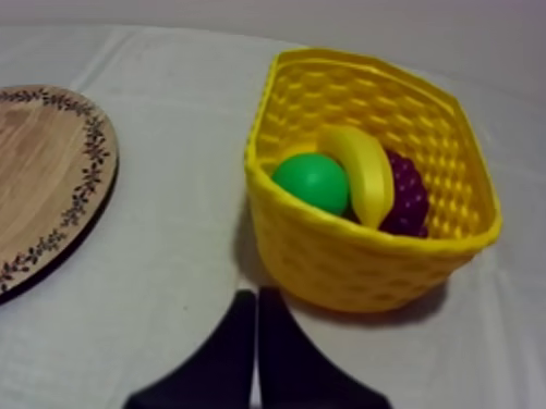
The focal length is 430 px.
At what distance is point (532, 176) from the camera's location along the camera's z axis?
0.469m

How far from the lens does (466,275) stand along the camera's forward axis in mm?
345

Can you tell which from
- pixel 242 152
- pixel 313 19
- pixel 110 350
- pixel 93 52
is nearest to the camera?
pixel 110 350

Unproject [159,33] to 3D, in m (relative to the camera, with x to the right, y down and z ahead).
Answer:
(-0.167, -0.254, 0.574)

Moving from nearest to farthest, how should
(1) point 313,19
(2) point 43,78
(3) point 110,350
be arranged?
(3) point 110,350, (2) point 43,78, (1) point 313,19

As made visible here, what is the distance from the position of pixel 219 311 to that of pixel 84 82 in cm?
34.4

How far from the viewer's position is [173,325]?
0.278m

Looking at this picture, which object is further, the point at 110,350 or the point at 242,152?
the point at 242,152

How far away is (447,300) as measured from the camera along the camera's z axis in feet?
1.066

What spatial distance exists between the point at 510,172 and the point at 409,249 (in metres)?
0.333

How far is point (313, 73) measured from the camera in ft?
1.236

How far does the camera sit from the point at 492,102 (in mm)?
582

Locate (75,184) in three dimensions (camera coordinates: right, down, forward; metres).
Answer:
(-0.172, -0.018, 0.341)

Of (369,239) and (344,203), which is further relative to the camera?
(344,203)

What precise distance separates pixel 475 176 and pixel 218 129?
0.837ft

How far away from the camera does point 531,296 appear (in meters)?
0.337

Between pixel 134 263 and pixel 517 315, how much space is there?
325mm

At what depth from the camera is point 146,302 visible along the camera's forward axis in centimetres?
28.6

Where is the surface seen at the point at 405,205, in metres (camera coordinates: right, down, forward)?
(0.110, 0.000, 0.338)

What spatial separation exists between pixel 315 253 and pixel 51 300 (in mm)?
191

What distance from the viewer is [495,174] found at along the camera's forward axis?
17.99 inches

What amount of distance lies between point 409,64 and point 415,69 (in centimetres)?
1.2

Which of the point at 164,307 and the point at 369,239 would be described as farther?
the point at 164,307
